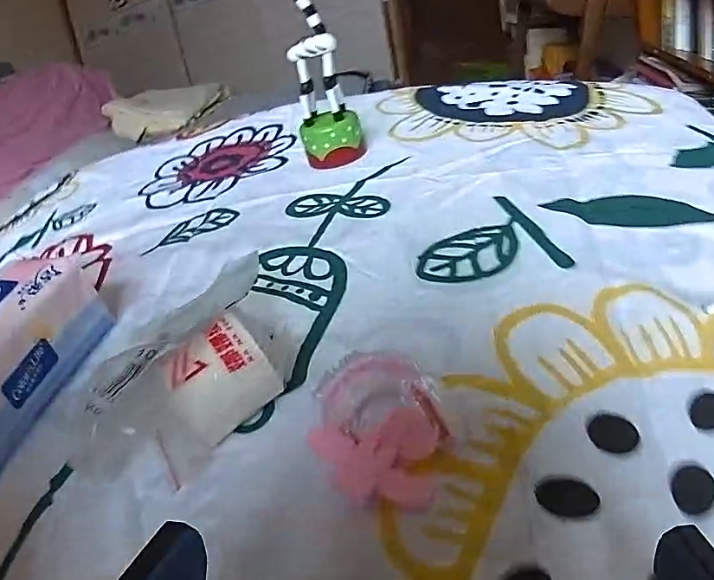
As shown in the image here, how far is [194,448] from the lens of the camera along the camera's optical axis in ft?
0.649

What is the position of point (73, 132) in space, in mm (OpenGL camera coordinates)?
(-1194, 693, -1946)

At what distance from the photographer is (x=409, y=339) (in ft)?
0.722

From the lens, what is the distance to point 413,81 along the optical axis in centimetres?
343.7

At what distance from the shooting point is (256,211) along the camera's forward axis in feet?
1.147

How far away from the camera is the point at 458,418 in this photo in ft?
0.595

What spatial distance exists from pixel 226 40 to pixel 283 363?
12.396 feet

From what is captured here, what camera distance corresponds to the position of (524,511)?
0.146m

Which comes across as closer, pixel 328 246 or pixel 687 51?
pixel 328 246

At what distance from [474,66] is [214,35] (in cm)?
182.4

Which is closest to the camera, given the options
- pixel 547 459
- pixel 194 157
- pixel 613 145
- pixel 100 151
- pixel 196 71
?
pixel 547 459

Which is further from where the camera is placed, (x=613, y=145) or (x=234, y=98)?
(x=234, y=98)

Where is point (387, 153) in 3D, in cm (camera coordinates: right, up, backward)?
(2.0, 10.1, -38.6)

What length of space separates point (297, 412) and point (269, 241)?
137 mm

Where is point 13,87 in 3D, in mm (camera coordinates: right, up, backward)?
(-1594, 982, -1960)

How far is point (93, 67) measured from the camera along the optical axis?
3.487 meters

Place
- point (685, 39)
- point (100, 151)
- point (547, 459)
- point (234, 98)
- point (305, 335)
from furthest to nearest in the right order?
1. point (234, 98)
2. point (100, 151)
3. point (685, 39)
4. point (305, 335)
5. point (547, 459)

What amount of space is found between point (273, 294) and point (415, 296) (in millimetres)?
73

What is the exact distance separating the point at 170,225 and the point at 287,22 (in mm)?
3475

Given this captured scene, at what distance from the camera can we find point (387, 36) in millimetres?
3342

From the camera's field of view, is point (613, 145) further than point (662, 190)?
Yes

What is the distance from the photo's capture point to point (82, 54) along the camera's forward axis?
3.425 meters

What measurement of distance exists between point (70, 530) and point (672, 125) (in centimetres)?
47.0
